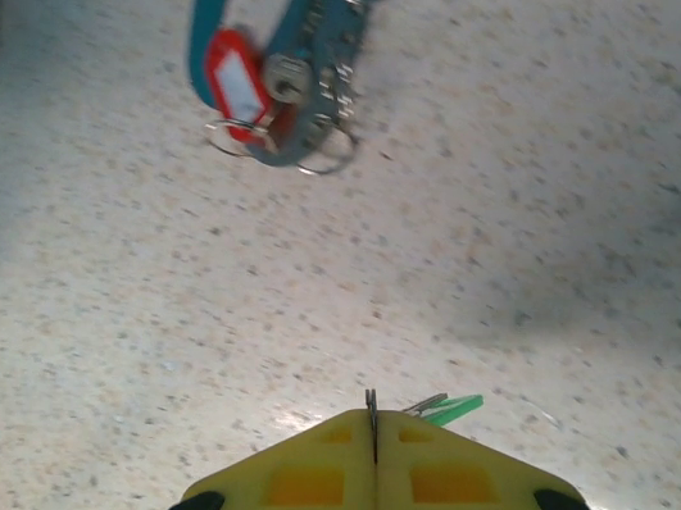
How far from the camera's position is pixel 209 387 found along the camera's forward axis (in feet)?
0.68

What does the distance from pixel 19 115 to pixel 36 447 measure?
0.17 m

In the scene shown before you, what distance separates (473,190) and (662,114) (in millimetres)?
56

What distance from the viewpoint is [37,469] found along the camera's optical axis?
26.0 centimetres

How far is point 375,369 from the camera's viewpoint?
0.573ft

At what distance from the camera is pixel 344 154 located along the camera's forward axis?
0.587 ft

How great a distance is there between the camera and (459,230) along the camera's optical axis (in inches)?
6.31

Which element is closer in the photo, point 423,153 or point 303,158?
point 423,153

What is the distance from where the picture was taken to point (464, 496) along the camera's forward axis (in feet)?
0.23

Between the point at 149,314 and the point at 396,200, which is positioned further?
the point at 149,314

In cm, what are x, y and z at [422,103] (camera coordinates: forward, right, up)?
(16.5, 2.7, 5.1)

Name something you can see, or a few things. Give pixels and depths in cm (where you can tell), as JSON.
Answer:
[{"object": "green-tagged key", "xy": [448, 409]}, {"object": "keyring", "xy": [302, 16]}, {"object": "worktop", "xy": [573, 195], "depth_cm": 14.4}]

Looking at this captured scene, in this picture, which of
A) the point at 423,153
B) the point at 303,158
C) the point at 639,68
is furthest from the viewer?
the point at 303,158

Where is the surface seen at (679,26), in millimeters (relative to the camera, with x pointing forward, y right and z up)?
(131, 93, 63)

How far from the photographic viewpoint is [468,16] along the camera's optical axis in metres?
0.16

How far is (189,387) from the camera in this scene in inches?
8.41

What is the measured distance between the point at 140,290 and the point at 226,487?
0.578ft
